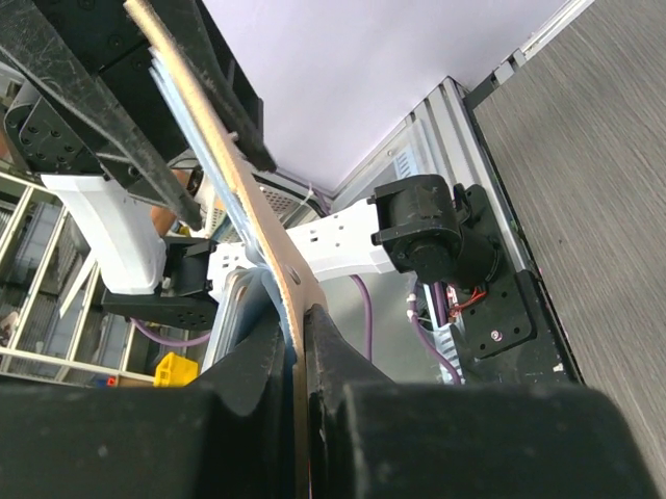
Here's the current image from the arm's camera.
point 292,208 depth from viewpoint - 32.5 inches.
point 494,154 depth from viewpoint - 21.4 inches.
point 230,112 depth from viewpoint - 6.4 inches.
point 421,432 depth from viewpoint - 1.3 inches.
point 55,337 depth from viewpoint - 130.3 inches.
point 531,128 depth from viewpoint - 20.2 inches.
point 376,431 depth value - 1.3 inches.
